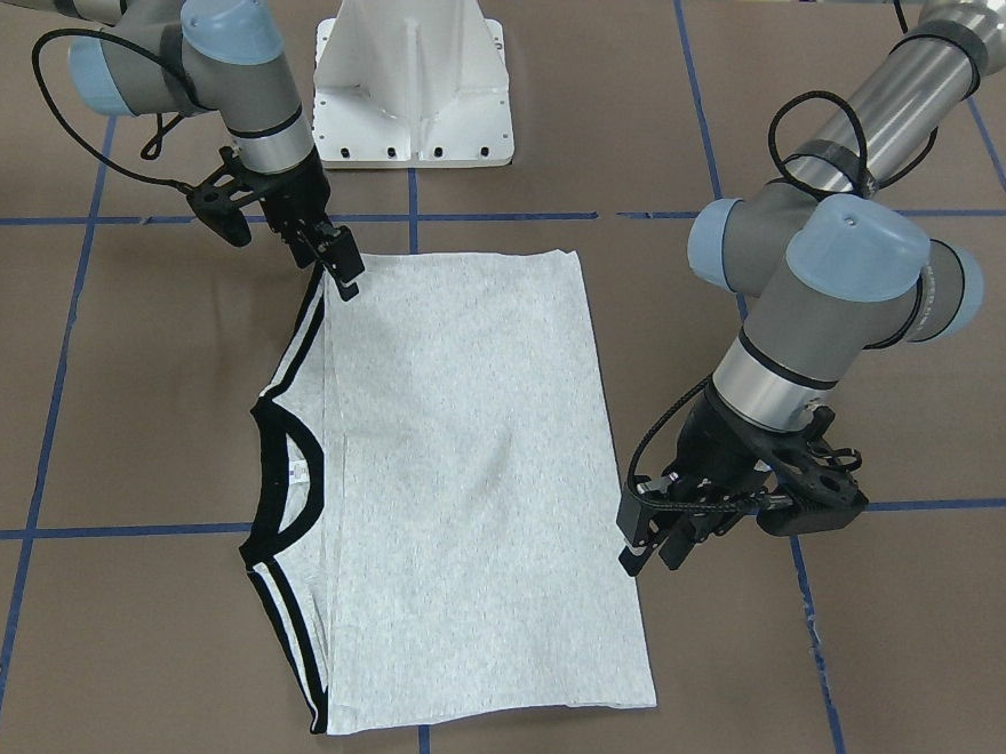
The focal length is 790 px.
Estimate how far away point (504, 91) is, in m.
1.074
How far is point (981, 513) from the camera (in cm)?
86.6
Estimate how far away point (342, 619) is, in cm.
76.4
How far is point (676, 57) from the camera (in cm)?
113.5
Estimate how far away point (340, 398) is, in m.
0.884
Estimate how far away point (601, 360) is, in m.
0.920
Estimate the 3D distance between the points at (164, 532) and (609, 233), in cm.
63.7
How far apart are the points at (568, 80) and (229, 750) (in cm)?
94.8
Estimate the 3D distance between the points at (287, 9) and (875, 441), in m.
0.981
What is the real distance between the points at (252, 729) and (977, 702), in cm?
71.0
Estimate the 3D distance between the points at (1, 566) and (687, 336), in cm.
78.7
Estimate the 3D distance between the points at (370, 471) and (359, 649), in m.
0.188
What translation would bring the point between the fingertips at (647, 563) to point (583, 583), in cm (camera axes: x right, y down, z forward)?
-3.9, 4.2, 11.8
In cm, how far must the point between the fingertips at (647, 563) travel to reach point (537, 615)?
14.6
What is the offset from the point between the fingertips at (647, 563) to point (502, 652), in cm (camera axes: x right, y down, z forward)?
-12.3, 9.9, 7.4
